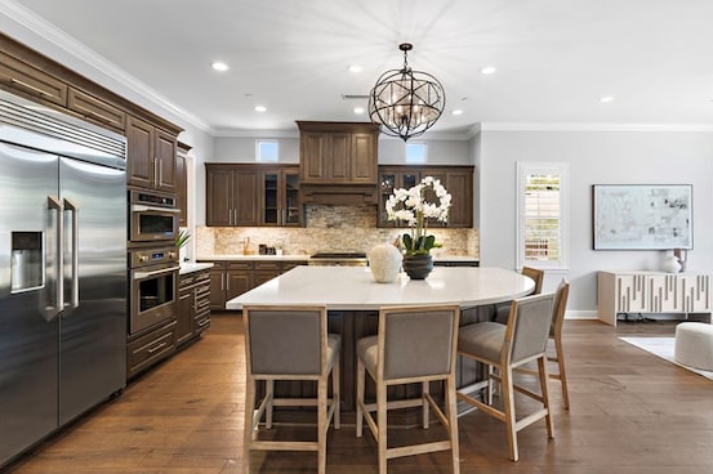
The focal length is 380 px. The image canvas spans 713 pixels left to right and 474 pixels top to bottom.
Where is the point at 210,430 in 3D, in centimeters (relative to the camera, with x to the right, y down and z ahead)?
(-95, 128, 259)

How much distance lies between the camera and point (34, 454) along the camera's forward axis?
2.37 metres

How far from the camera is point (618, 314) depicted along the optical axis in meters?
5.51

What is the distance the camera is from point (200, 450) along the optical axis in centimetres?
237

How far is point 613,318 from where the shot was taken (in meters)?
5.23

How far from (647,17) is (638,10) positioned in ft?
0.49

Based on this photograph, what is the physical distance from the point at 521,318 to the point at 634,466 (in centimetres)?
104

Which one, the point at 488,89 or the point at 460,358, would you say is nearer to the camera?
the point at 460,358

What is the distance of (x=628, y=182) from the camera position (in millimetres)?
5563

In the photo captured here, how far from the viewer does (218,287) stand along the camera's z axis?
5.96m

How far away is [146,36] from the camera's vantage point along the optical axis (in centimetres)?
323

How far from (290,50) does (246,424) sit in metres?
2.97

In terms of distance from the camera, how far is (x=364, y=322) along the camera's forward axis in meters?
2.58

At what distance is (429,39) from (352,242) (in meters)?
3.80

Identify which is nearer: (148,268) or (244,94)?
(148,268)

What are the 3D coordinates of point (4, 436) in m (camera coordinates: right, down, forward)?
(-1.82, 1.04, 2.10)

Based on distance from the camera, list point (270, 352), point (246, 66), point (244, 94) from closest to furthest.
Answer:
point (270, 352) → point (246, 66) → point (244, 94)

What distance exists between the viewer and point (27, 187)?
2.20 meters

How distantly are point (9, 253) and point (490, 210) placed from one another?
526 centimetres

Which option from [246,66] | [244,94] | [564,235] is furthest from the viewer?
[564,235]

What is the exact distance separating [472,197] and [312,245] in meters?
2.74

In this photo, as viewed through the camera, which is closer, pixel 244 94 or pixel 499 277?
pixel 499 277

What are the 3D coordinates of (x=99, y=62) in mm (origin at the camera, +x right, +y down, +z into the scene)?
(-2377, -1627, 3686)
